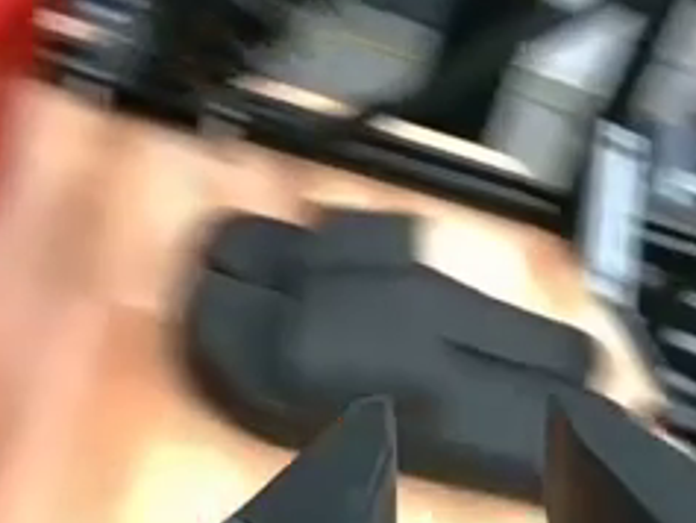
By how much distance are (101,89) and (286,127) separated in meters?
0.152

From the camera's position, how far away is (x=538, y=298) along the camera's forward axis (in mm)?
711

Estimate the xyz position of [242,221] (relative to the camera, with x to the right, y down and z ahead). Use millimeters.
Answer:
(-64, -24, 590)

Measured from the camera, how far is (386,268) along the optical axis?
0.526 m

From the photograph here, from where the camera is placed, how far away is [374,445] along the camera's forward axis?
8.9 centimetres

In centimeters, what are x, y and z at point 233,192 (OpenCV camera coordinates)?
(-8.1, -4.9, 68.8)

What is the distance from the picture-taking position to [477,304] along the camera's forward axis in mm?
587

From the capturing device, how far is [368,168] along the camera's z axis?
0.822 meters

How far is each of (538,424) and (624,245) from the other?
33.6cm

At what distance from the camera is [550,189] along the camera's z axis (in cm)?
87.5

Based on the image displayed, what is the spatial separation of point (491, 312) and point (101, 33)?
41.9 cm

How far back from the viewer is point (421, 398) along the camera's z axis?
0.439 metres

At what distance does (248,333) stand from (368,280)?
0.234 feet

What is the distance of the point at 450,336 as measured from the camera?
0.537 metres

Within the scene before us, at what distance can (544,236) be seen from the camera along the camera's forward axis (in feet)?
2.751

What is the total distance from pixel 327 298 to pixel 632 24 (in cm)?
47.2

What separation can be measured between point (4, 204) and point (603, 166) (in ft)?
1.598

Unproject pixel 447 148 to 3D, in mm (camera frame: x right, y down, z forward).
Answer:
(96, -107, 900)
